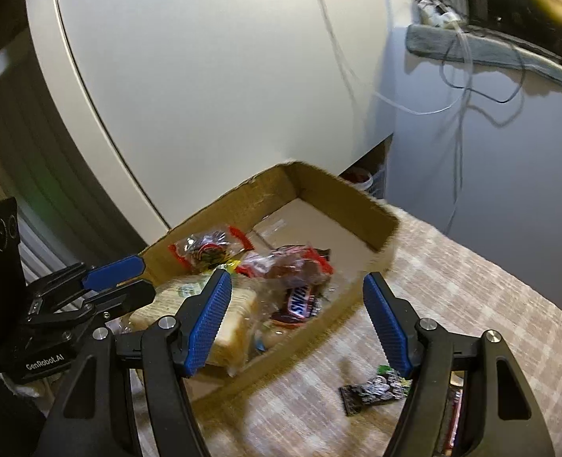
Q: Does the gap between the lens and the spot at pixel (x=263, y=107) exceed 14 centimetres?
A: Yes.
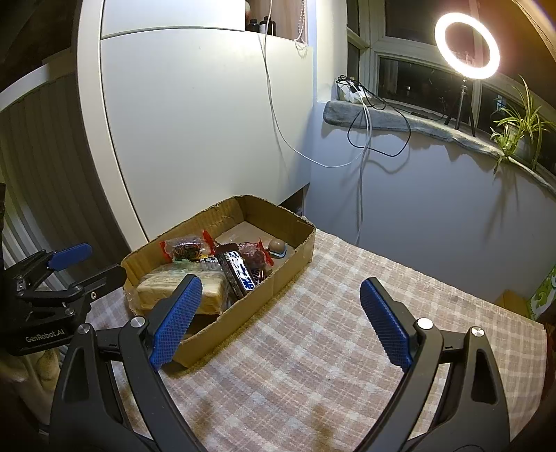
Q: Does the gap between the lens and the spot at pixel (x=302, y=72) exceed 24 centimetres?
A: Yes.
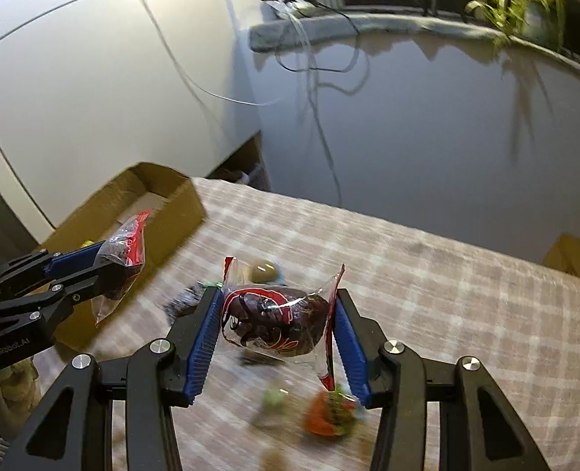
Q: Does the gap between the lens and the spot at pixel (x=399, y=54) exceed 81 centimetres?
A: No.
